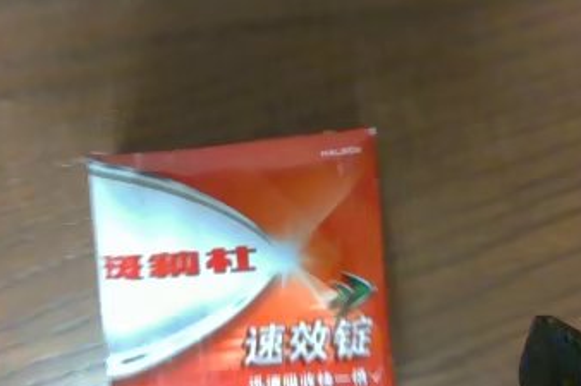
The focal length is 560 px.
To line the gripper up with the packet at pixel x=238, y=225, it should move 0.003 metres to the left and 0.004 metres up.
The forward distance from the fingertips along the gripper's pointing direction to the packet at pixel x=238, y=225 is 0.038 metres.
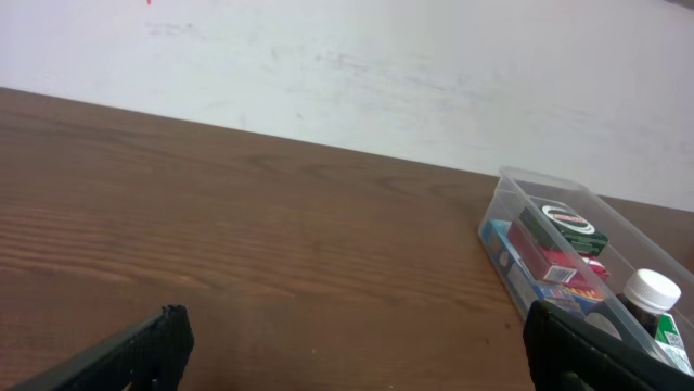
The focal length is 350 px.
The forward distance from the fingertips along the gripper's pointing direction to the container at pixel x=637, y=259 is 0.238 metres.
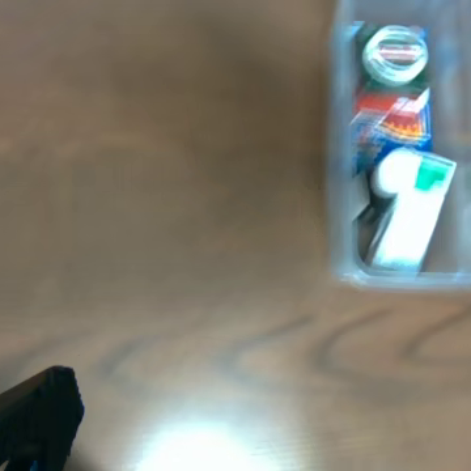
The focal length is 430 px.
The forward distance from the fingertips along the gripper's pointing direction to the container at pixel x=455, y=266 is 0.336 metres.
